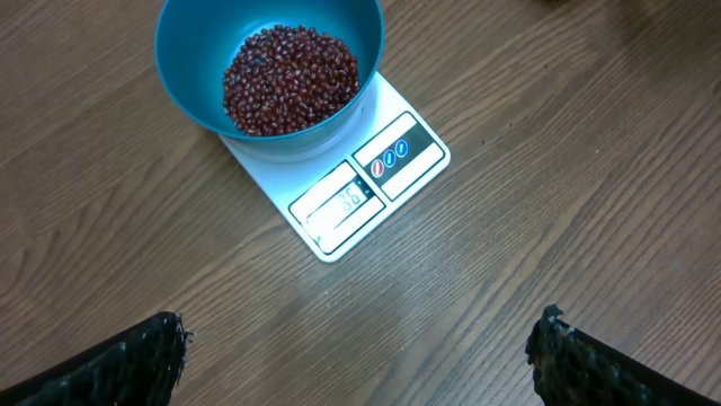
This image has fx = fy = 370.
> How do I get my jaws over to the blue bowl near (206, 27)? Need all three directions.
left 0.131 metres / up 0.071 metres / forward 0.269 metres
> Say how far the tool tip is from the white scale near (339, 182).
approx. 0.237 metres
